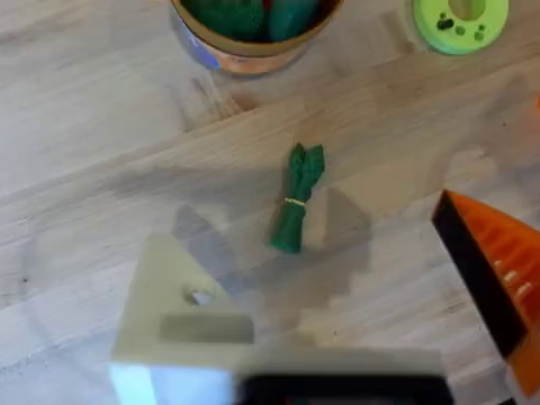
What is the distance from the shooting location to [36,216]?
0.357m

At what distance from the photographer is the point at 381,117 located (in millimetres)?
423

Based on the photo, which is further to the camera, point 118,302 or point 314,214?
point 314,214

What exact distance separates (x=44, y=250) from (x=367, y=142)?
322 millimetres

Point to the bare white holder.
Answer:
(176,321)

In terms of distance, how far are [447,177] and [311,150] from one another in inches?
5.89

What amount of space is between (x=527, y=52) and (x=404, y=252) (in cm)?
26.1

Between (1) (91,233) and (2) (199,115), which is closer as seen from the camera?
(1) (91,233)

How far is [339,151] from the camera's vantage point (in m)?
0.411

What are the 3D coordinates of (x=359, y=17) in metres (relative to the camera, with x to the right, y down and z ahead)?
(0.093, -0.193, 0.435)

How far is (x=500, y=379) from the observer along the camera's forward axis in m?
0.409

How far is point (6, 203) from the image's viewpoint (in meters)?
0.354

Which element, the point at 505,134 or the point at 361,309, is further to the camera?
the point at 505,134

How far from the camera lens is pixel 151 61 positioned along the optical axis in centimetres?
39.3

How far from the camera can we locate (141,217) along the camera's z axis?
37.2 centimetres

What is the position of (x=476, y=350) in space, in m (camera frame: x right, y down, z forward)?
(0.200, 0.144, 0.409)

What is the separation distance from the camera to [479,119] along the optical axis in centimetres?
44.0

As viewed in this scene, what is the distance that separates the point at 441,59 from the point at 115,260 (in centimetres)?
38.6
